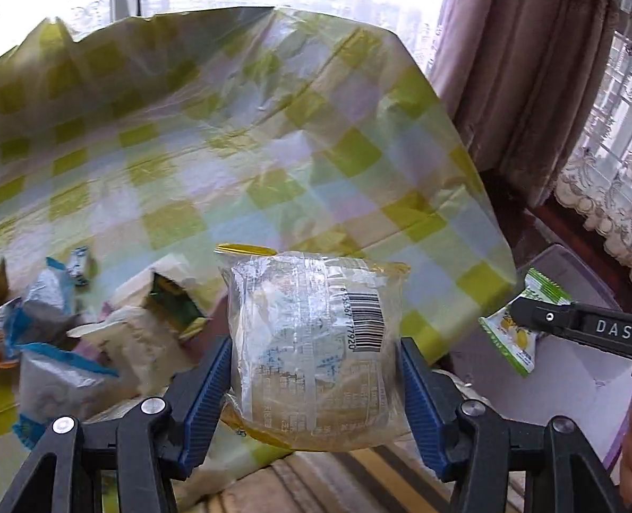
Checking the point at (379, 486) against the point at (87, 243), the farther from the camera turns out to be the point at (87, 243).
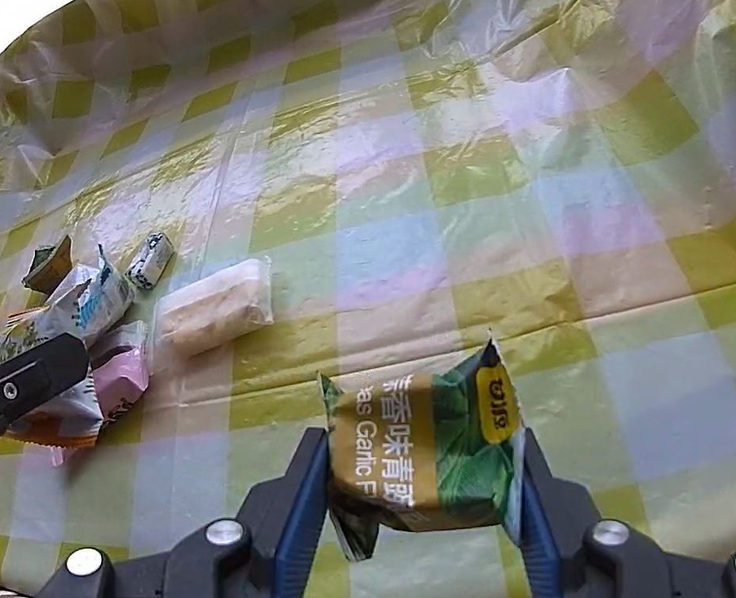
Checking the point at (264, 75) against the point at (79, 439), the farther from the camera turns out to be the point at (264, 75).
